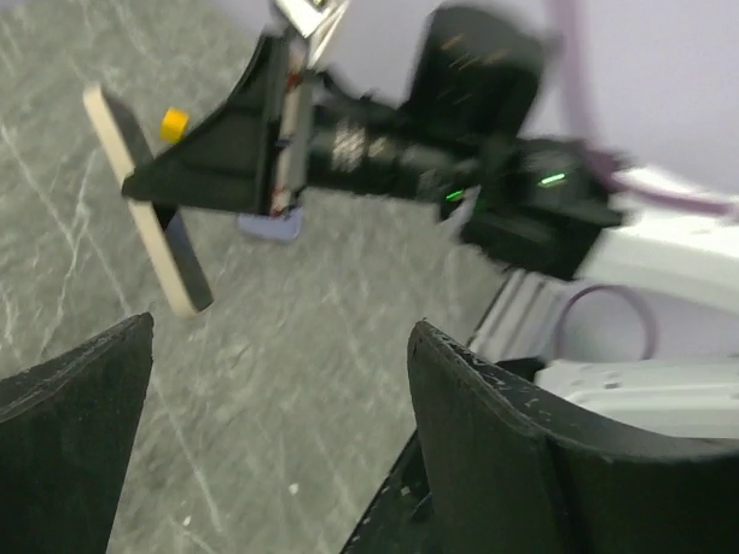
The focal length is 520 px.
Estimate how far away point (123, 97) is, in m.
0.641
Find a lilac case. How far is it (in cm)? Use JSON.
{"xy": [261, 231], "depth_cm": 62.9}
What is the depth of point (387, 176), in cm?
31.6
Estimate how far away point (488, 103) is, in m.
0.271
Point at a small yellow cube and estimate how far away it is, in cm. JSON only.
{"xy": [175, 120], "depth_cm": 62.4}
